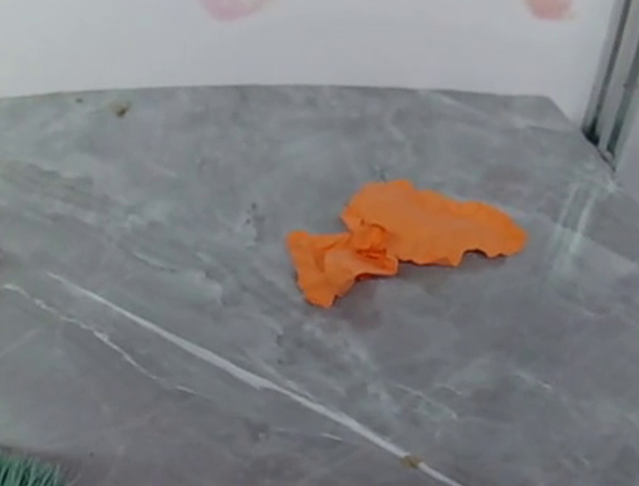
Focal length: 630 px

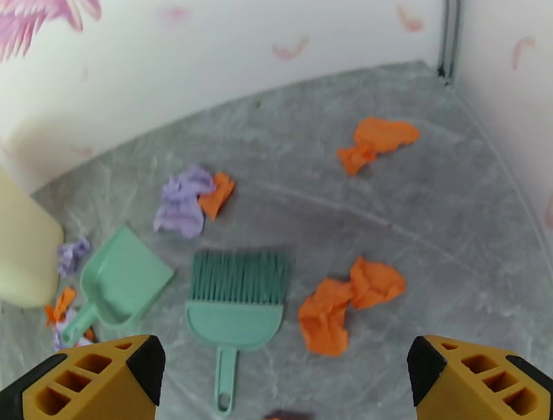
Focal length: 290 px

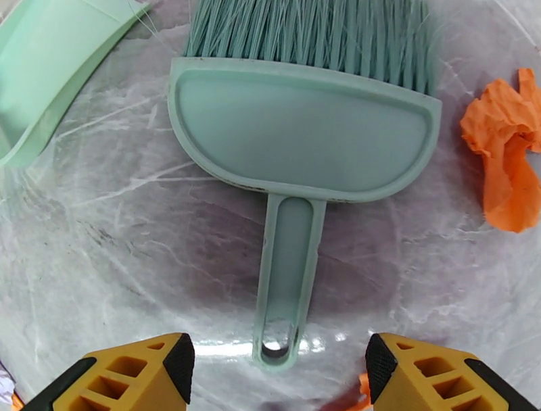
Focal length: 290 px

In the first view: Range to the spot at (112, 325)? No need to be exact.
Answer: ~26 centimetres
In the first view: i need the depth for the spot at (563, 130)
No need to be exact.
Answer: ~45 centimetres
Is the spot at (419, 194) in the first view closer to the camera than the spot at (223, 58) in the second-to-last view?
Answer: yes
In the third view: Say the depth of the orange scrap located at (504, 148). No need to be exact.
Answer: ~11 centimetres
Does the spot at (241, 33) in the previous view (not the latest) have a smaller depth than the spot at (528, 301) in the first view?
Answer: no
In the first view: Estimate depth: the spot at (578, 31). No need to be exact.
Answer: ~45 centimetres
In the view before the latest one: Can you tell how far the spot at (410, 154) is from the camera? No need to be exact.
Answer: ~37 centimetres
